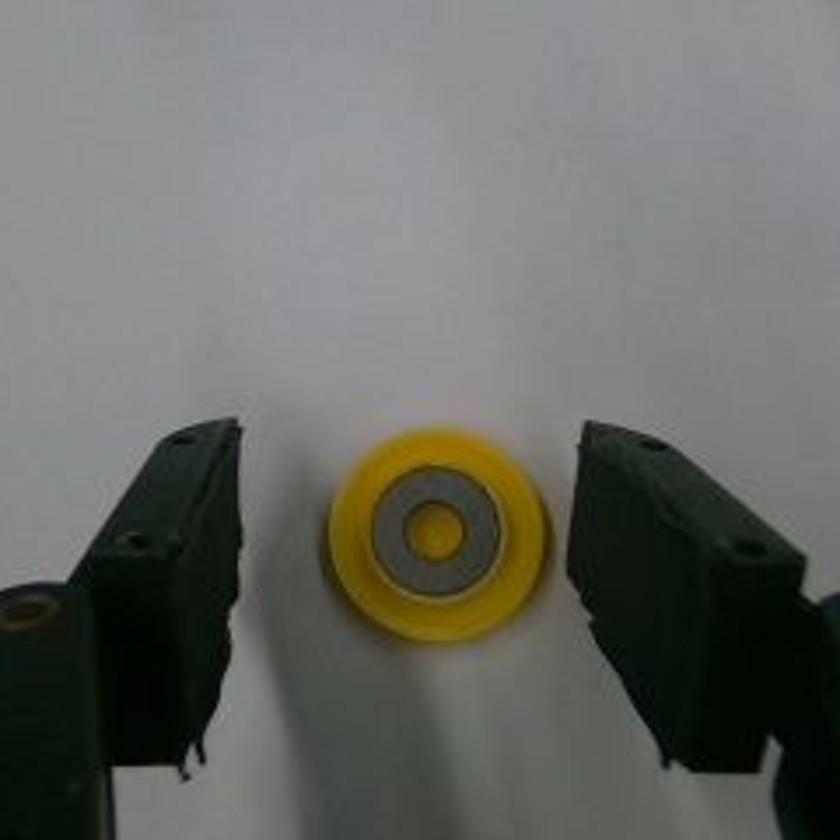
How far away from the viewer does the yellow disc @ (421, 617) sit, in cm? ~10.5 centimeters.
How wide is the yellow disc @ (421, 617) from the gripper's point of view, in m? ~0.030 meters.
